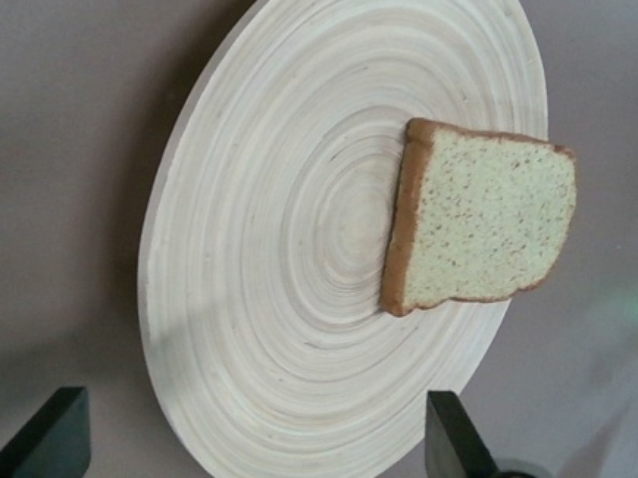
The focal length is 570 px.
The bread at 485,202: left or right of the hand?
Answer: right
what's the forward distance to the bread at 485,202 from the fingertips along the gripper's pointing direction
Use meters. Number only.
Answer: 0.187
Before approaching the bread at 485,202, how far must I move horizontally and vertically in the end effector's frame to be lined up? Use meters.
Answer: right: 0.126 and up: 0.036
